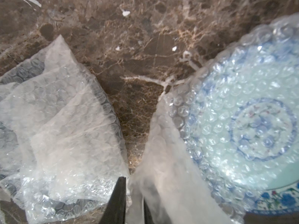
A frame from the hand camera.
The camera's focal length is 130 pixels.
Prompt: Across and up/down, how far is the crumpled loose sheet at (x=52, y=126) from where the TCP is pointing?
a) 0.074 metres to the left, then 0.025 metres down
b) 0.074 metres to the right, then 0.025 metres down
c) 0.074 metres to the right, then 0.025 metres up
d) 0.074 metres to the left, then 0.025 metres up
Response: d)

Prompt: How much farther forward along the gripper's pointing direction is the crumpled loose sheet at (x=52, y=126) than the fingertips?
a) 0.035 metres
b) 0.074 metres
Response: a)

